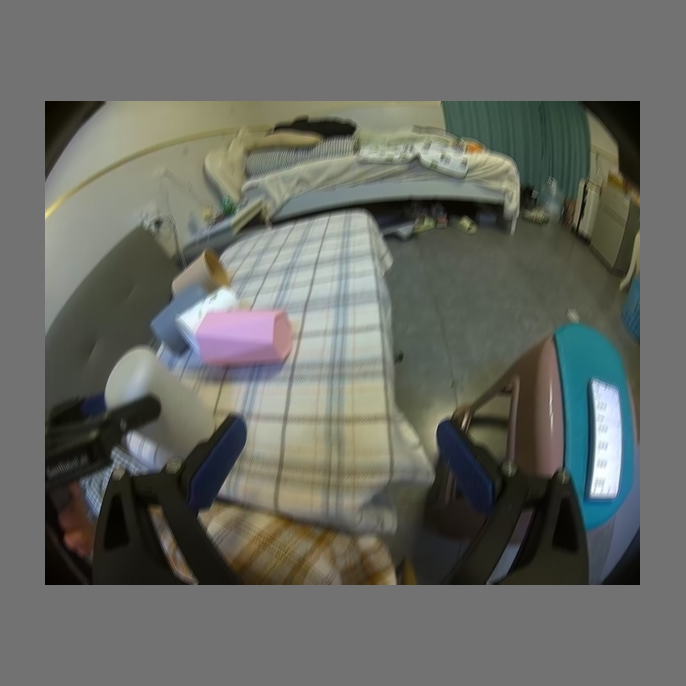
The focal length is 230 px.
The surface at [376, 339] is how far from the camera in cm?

About 23.5 cm

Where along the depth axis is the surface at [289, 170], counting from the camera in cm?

About 117.2 cm

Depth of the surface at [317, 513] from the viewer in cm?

About 14.7 cm

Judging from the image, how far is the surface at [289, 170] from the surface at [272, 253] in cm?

About 128.3 cm

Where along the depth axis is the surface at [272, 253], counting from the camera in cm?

About 43.2 cm

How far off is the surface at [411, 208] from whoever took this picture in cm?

About 146.4 cm

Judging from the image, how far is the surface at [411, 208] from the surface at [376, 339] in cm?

About 171.3 cm

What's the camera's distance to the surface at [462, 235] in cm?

About 126.8 cm

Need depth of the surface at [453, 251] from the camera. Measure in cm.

About 116.9 cm

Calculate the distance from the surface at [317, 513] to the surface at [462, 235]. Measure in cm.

About 167.0 cm

